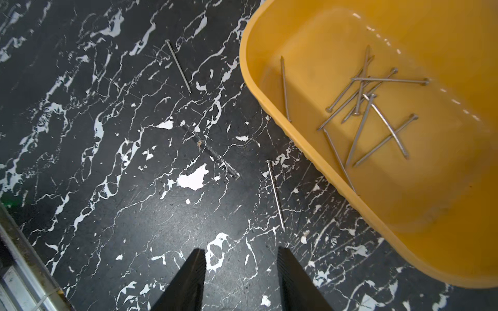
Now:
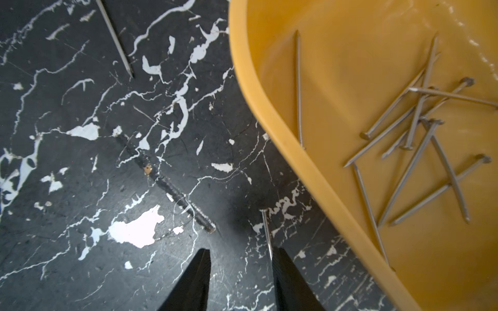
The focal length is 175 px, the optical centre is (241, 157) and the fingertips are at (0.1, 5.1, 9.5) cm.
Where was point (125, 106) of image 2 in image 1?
[187, 109]
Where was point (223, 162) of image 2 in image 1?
[243, 135]
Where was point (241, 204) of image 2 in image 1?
[254, 159]
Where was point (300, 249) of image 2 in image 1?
[294, 187]
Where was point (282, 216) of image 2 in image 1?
[281, 166]
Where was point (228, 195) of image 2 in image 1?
[246, 155]
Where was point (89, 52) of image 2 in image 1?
[169, 83]
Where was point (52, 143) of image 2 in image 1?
[148, 133]
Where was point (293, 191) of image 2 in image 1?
[286, 150]
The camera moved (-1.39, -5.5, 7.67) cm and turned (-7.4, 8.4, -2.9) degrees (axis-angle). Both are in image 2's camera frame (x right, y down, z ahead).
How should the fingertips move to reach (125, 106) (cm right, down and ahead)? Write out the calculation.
Same point in image 1: (187, 109)
Lens distortion: small
Corrected for the turn = (187, 109) rotated by (7.4, -8.4, 2.9) degrees = (157, 76)
Disparity in x = 157 - 125 = 32 px
Pixels from centre = 157 - 241 = -84 px
Depth = (focal length * move right - pixels from centre * move ahead) / disparity = (175 * (-1.39) - (-84) * 7.67) / 32 = (-243.25 - (-644.28)) / 32 = 401.03 / 32 = 12.5 cm
Right of the camera: about -8.3 cm
Down from the camera: about -3.4 cm
From the fingertips = (right, down, depth) - fingertips = (-8.3, -3.4, 12.5) - (0.1, 5.1, 9.5) = (-8.4, -8.5, 3.0) cm
If I closed now, would that point be between the fingertips? no
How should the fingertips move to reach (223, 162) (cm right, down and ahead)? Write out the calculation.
Same point in image 1: (243, 135)
Lens distortion: small
Corrected for the turn = (243, 135) rotated by (7.4, -8.4, 2.9) degrees = (219, 111)
Disparity in y = 111 - 162 = -51 px
Pixels from centre = 111 - 157 = -46 px
Depth = (focal length * move down - pixels from centre * move ahead) / disparity = (175 * (-5.5) - (-46) * 7.67) / (-51) = (-962.5 - (-352.82)) / (-51) = -609.68 / (-51) = 12.0 cm
Right of the camera = (x - centre x) * depth / focal length = (223 - 241) * 12.0 / 175 = -1.2 cm
Down from the camera = (y - centre y) * depth / focal length = (162 - 157) * 12.0 / 175 = 0.3 cm
From the fingertips = (right, down, depth) - fingertips = (-1.2, 0.3, 12.0) - (0.1, 5.1, 9.5) = (-1.3, -4.8, 2.5) cm
If I closed now, would that point be between the fingertips? no
